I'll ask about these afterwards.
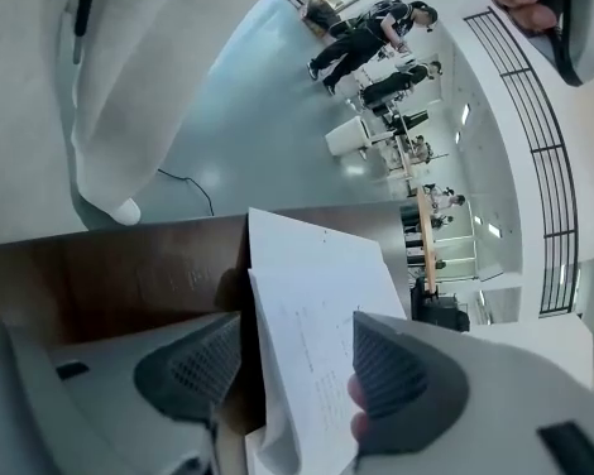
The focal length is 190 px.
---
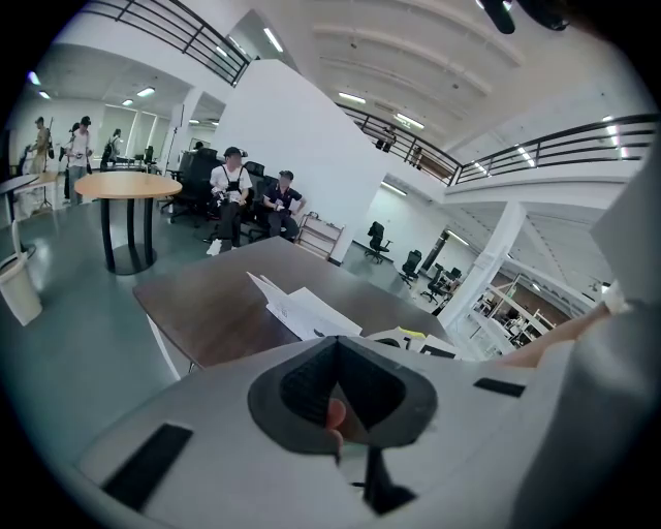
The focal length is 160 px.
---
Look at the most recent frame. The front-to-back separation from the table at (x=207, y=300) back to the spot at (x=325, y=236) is 236.7 centimetres.
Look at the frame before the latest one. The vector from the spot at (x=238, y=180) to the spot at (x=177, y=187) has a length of 36.5 centimetres.
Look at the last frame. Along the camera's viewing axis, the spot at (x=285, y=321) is 39.5 centimetres out.
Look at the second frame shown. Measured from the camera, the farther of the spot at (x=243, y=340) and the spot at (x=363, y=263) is the spot at (x=363, y=263).
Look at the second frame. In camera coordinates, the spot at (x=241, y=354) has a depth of 27.3 centimetres.
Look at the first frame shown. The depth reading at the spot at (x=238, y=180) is 108.2 centimetres.
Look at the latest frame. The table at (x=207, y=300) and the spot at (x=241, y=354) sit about 18.0 centimetres from each other.
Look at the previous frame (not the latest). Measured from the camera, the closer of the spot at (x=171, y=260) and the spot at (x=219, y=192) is the spot at (x=171, y=260).
